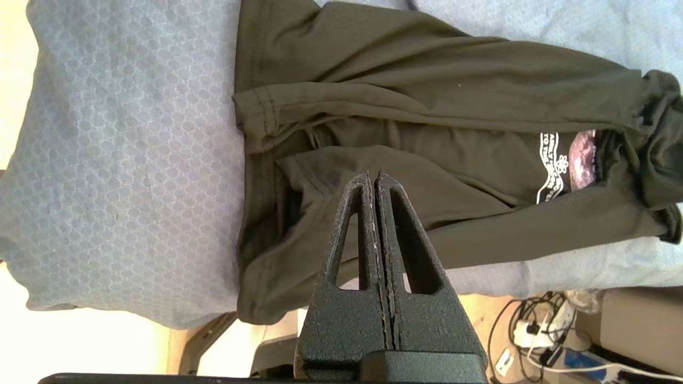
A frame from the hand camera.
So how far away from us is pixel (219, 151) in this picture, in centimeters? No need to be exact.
Its depth is about 23 centimeters.
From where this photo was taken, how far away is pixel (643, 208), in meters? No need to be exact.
Looks like 0.42 meters.
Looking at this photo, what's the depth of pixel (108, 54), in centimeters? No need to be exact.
22 centimeters from the camera.
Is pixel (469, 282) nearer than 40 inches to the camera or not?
Yes.
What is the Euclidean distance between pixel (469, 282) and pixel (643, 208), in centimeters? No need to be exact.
Best guess: 24 centimeters.
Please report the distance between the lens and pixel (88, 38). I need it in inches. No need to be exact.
Somewhere near 9 inches.
